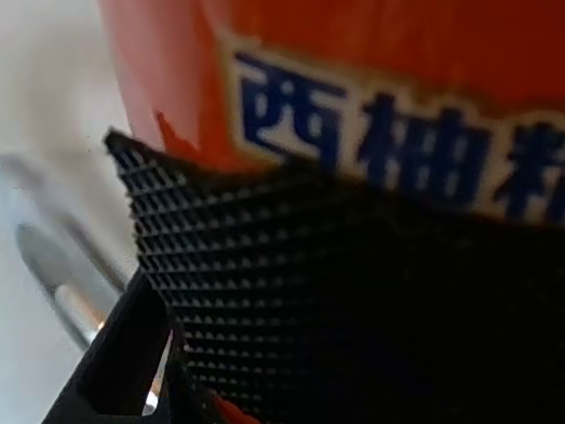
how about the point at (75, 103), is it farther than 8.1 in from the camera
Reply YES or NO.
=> YES.
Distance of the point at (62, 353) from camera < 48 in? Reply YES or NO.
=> YES.
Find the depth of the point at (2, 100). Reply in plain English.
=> In camera coordinates, the point at (2, 100) has a depth of 16.5 in.
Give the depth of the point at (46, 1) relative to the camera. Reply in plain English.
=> The point at (46, 1) is at a depth of 15.6 in.
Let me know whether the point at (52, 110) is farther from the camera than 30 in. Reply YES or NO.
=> NO.
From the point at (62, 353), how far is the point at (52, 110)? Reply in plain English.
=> The segment joining the point at (62, 353) and the point at (52, 110) has a length of 7.8 in.
